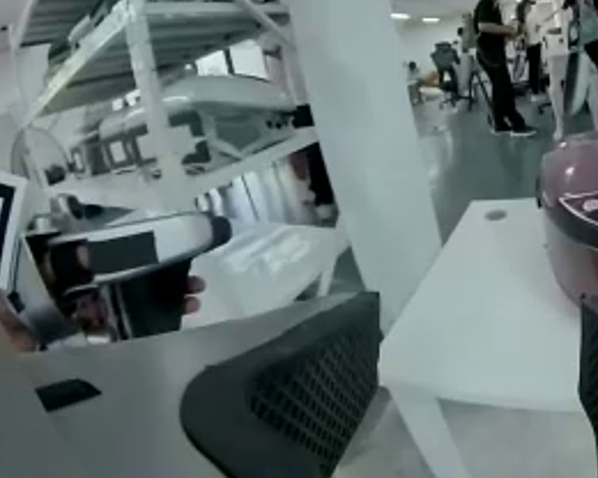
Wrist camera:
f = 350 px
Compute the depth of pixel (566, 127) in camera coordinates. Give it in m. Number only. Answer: 2.38
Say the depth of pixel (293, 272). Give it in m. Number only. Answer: 1.24
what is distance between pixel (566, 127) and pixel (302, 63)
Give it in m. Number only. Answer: 2.81
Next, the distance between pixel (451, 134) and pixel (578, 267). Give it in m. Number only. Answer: 3.66
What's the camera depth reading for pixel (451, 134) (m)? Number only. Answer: 3.54
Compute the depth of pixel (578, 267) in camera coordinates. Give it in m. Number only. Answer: 0.35
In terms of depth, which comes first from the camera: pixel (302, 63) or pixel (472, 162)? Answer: pixel (302, 63)
